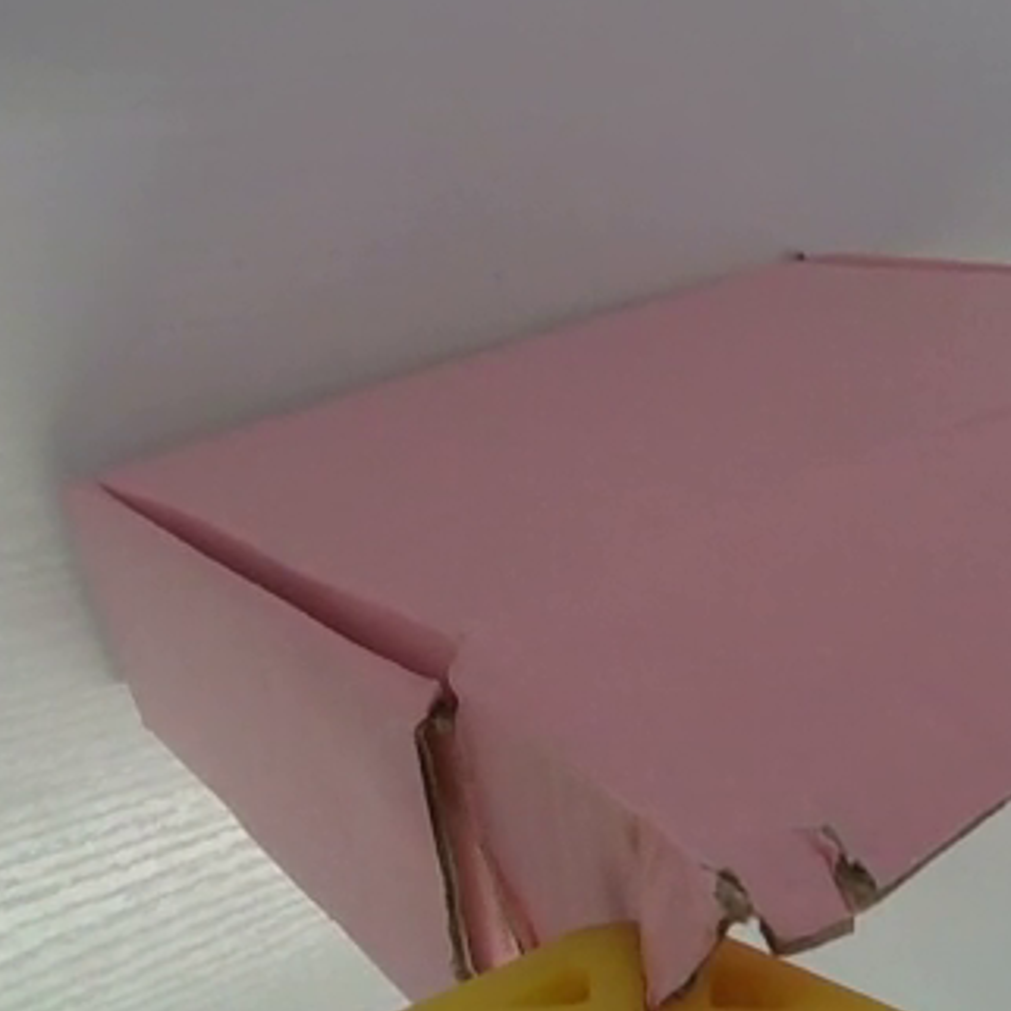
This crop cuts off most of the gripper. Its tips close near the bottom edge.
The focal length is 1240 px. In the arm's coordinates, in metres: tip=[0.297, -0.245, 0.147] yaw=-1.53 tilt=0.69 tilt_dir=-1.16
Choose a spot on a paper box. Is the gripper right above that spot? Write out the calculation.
Paper box: pixel (660, 616)
Where the gripper would land: (467, 877)
Error right in the picture ~ 0.015 m
Error up in the picture ~ 0.024 m
Picture right, in the arm's axes = (cos(yaw), sin(yaw)) = (cos(-1.53), sin(-1.53)) = (0.041, -0.999)
Picture up, in the arm's axes = (-sin(yaw), cos(yaw)) = (0.999, 0.041)
Move = error right * picture right + error up * picture up = 0.015 * (0.041, -0.999) + 0.024 * (0.999, 0.041) = (0.025, -0.014) m
New position = tip + move = (0.297, -0.245) + (0.025, -0.014) = (0.322, -0.259) m
Length of the move = sqrt(0.025**2 + (-0.014)**2) = 0.029 m
Lined up (within 0.02 m)? 0.029 >= 0.02, so no
